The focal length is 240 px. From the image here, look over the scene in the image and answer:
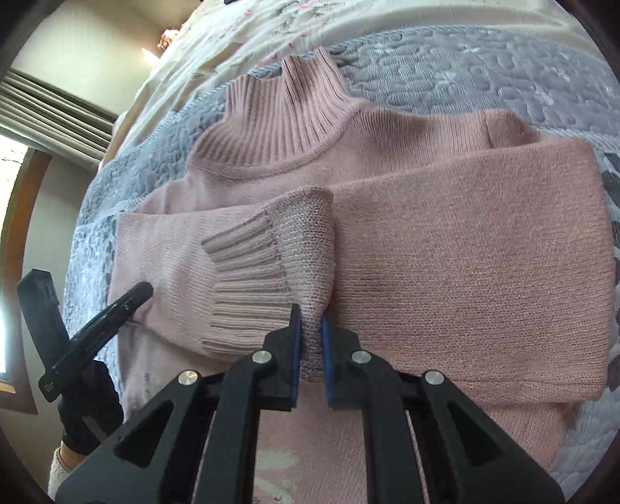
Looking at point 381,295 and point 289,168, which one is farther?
point 289,168

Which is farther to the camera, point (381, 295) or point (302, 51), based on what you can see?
point (302, 51)

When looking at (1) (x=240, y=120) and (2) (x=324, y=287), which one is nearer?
(2) (x=324, y=287)

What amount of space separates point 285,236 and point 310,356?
0.214ft

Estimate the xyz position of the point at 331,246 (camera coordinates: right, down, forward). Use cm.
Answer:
(1.1, -0.5, 12.8)

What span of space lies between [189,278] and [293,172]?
126 mm

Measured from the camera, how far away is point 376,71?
0.174 m

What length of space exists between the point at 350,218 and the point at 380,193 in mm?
25

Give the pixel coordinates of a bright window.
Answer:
(6,174)

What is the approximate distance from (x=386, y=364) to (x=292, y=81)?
25.1 cm

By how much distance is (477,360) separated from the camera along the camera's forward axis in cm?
9.0

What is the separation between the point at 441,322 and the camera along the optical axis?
0.347ft

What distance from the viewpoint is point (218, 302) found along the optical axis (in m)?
0.162

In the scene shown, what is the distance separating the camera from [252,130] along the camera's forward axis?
0.213m

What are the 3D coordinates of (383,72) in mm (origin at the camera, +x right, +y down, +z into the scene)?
(69, -173, 169)

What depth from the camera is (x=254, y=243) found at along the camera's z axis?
0.476 feet

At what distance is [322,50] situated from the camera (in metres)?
0.190

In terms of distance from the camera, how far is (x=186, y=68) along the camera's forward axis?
386mm
